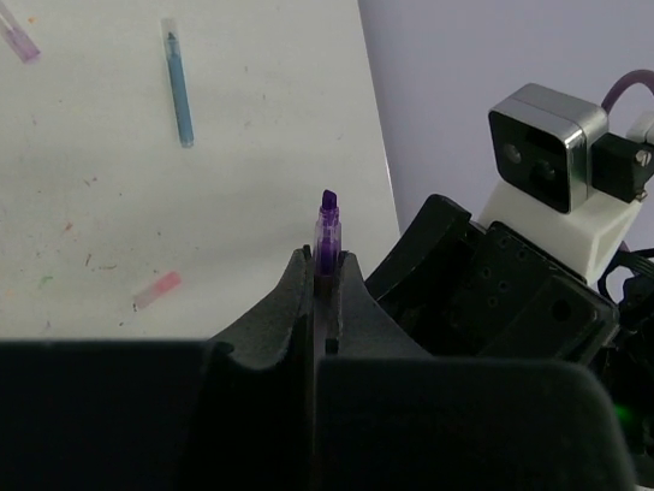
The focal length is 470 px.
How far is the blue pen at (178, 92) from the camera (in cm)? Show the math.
Actual size ~ 12.4 cm
Endpoints: (167, 18), (187, 147)
Size in pixels = sqrt((187 - 167)**2 + (147 - 18)**2) = 131 px
Distance = focal length * actual size / size in pixels = 470 * 12.4 / 131 = 44.5 cm
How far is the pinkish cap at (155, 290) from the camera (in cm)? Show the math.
Actual size ~ 4.5 cm
Endpoints: (134, 304), (179, 275)
Size in pixels = sqrt((179 - 134)**2 + (304 - 275)**2) = 54 px
Distance = focal length * actual size / size in pixels = 470 * 4.5 / 54 = 39.2 cm
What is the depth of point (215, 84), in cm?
47.5
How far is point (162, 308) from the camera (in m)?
0.386
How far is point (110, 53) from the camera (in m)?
0.381
